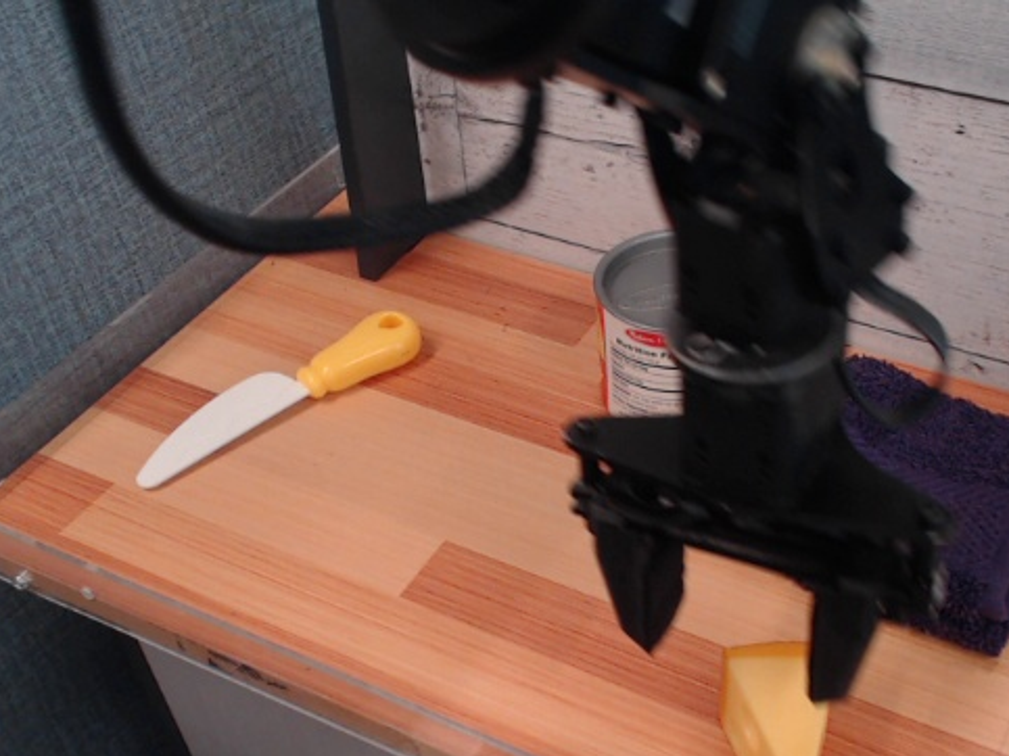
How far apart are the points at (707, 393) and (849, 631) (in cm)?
7.3
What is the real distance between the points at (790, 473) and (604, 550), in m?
0.06
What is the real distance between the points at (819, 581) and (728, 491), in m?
0.03
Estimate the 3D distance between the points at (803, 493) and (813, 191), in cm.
8.8
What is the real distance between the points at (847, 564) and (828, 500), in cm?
1.7
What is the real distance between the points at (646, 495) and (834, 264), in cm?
9.9
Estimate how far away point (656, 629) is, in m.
0.37
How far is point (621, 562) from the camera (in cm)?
34.7
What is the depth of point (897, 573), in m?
0.32
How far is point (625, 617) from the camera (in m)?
0.36
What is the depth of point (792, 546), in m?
0.33
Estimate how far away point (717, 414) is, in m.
0.30
